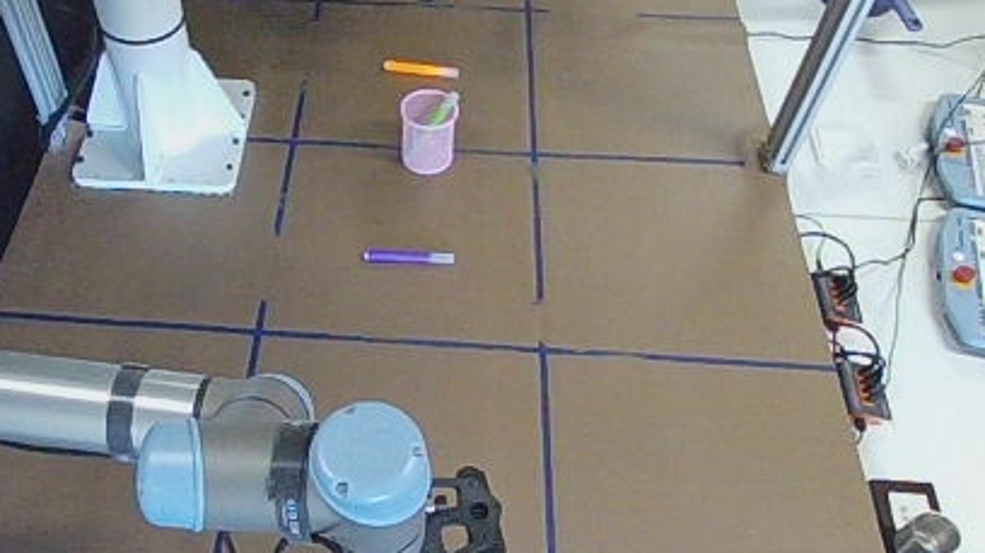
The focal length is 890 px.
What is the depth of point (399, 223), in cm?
138.2
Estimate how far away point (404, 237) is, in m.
1.355
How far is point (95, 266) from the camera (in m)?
1.326
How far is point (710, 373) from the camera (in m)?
1.221
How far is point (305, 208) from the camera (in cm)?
139.5
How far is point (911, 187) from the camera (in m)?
1.575
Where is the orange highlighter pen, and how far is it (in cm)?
(401, 66), 158.7 cm
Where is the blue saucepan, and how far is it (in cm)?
(894, 1), 176.4 cm
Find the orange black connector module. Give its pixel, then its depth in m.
(836, 290), 1.386 m
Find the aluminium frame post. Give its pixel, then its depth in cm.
(834, 56), 124.6 cm
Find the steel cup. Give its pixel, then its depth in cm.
(925, 539), 108.6 cm
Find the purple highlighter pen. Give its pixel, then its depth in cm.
(416, 257), 133.0 cm
